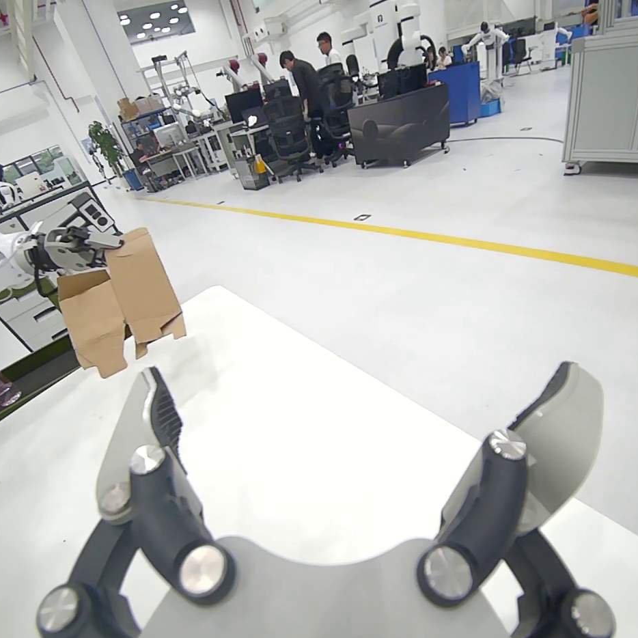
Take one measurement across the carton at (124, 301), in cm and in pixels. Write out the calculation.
Physical size ~ 18.4 cm
Edge pixels: (67, 327), (169, 282)
Size in pixels = sqrt((169 - 67)**2 + (327 - 282)**2) = 111 px
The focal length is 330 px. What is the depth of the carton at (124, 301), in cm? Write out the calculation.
Distance = focal length * physical size / size in pixels = 330 * 18.4 / 111 = 54.7 cm
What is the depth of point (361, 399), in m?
0.43
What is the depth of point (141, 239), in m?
0.53
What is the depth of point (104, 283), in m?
0.53
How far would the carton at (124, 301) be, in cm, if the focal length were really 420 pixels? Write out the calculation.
Distance = focal length * physical size / size in pixels = 420 * 18.4 / 111 = 69.6 cm
